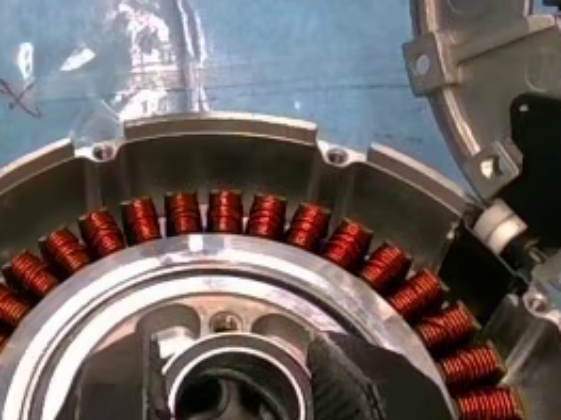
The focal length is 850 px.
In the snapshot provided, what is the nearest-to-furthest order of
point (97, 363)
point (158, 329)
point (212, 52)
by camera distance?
point (97, 363) < point (158, 329) < point (212, 52)

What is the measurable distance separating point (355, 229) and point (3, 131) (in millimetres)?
70

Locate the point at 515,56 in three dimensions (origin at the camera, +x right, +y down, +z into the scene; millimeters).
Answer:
(28, -19, 112)

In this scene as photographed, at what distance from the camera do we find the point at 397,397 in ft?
0.259

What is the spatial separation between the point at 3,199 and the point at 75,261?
13mm

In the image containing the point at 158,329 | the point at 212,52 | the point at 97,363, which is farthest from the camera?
the point at 212,52

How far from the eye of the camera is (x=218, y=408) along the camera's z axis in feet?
0.346

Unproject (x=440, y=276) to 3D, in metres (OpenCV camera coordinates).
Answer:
(0.022, 0.009, 0.121)

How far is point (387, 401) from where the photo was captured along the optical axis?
7.8 cm

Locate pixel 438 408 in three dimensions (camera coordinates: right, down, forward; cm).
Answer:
(1.4, 1.8, 7.8)

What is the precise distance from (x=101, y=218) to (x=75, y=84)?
0.164 feet

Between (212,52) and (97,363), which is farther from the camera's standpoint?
(212,52)

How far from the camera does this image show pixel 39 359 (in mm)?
106

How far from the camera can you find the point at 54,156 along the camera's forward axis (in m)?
0.117

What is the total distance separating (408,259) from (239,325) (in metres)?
0.026

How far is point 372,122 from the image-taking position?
0.528 ft

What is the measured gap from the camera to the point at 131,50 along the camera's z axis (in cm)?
16.8

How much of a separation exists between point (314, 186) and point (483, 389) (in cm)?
3.6

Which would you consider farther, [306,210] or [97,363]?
[306,210]

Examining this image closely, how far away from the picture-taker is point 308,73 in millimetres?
168

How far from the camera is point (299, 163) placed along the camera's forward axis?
0.403ft

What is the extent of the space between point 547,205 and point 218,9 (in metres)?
0.091
